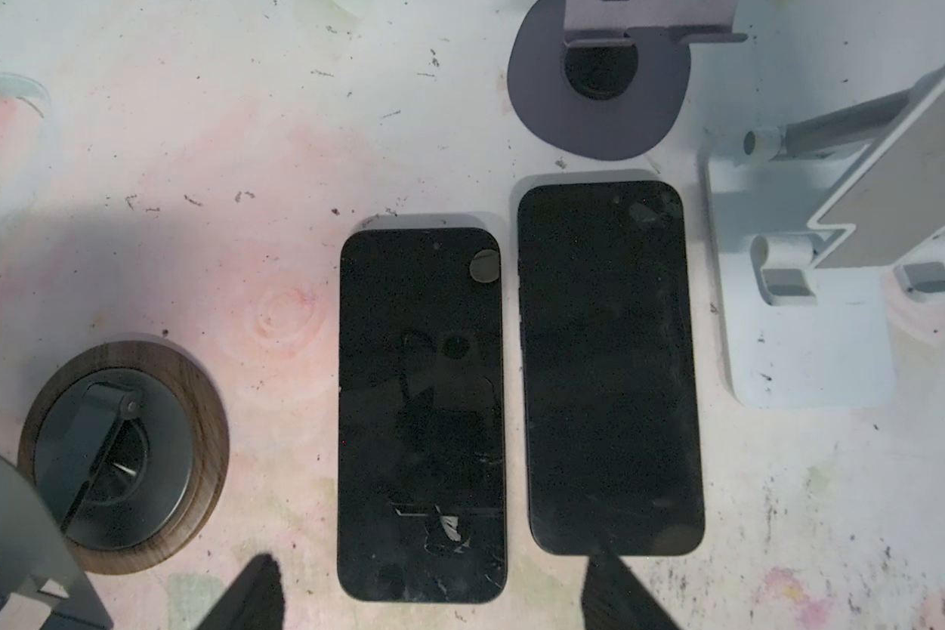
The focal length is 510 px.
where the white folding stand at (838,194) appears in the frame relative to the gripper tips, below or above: Above.
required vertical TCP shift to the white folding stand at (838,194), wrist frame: Up: 4.1 centimeters.
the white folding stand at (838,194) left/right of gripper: Right.
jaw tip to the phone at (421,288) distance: 14.3 centimeters.
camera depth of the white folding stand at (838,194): 15.5 centimeters.
